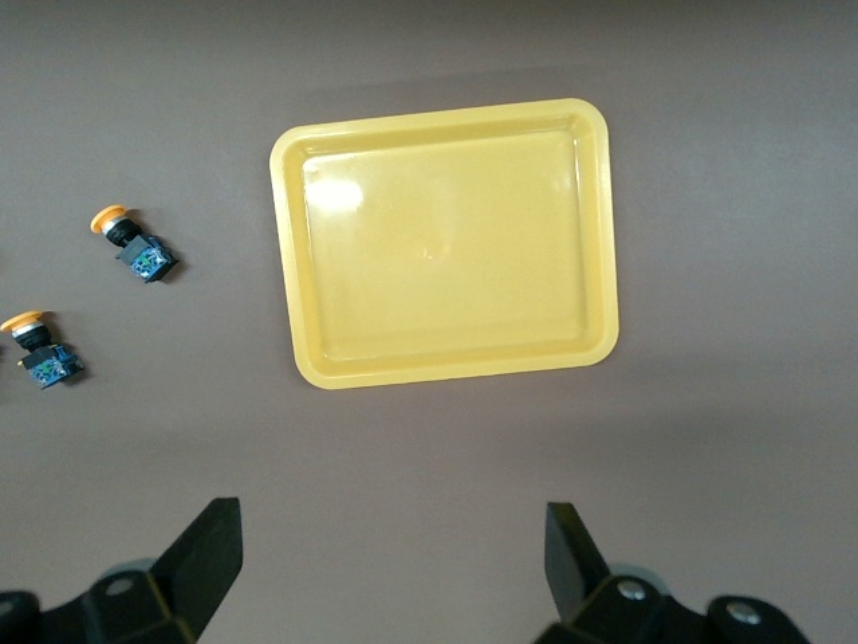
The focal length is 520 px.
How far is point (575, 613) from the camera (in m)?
0.112
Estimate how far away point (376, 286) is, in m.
0.552
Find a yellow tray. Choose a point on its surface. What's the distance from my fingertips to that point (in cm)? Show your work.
Where the fingertips would meet: pixel (398, 513), depth ≈ 16.4 cm
Yellow tray: pixel (448, 235), depth ≈ 54.4 cm
Forward = object depth − fingertip depth = 54.4 − 16.4 = 38.0 cm
Right of the fingertips ≈ 2.8 cm
Down from the fingertips ≈ -15.2 cm
Distance = √(forward² + right² + down²) = √(38.0² + 2.8² + (-15.2)²) = 41.0 cm
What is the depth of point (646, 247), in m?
0.543
